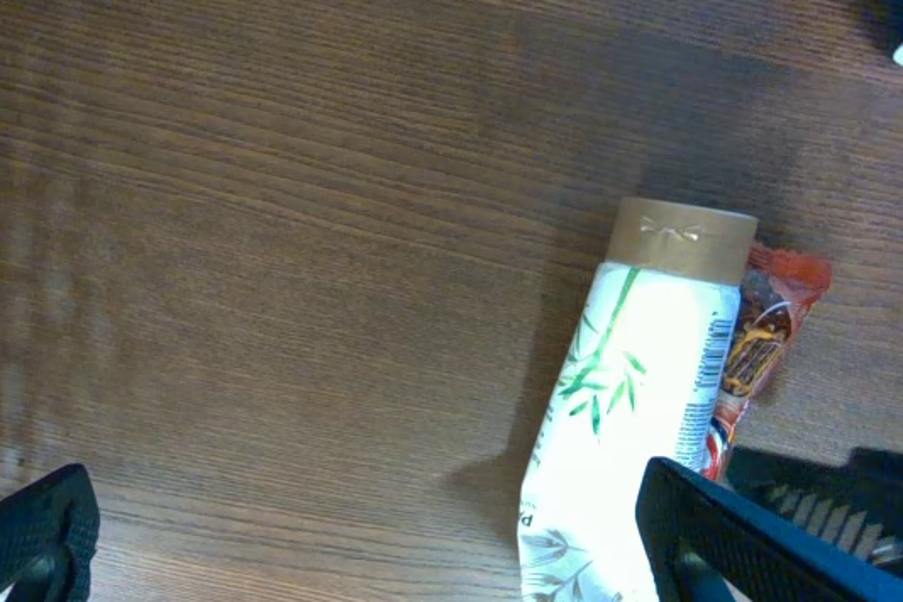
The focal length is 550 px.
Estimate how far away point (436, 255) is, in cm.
24.7
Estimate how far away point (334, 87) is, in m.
0.24
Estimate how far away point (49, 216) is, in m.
0.25
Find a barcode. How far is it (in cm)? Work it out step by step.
Pixel: (720, 328)
Edges: (705, 388), (722, 320)
Span in the image = √((722 - 705)² + (388 - 320)²) = 70 px
Real span ≈ 2.5 cm
Depth = focal length × real span / span in the image = 550 × 2.5 / 70 = 19.6 cm
